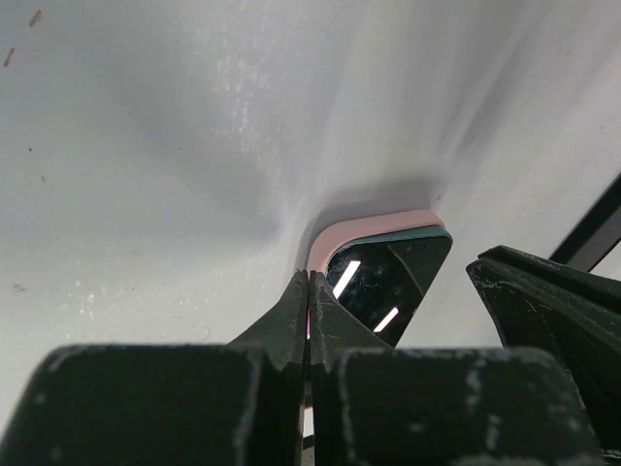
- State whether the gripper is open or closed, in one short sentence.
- The gripper is closed.
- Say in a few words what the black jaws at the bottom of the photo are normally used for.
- Gripping and picking up objects
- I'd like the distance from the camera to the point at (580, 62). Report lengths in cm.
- Roughly 17.9 centimeters
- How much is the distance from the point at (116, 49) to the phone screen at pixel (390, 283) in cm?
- Roughly 14.4 centimeters
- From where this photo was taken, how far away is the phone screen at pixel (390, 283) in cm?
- Roughly 18.3 centimeters
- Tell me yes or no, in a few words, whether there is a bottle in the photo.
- No, there is no bottle.
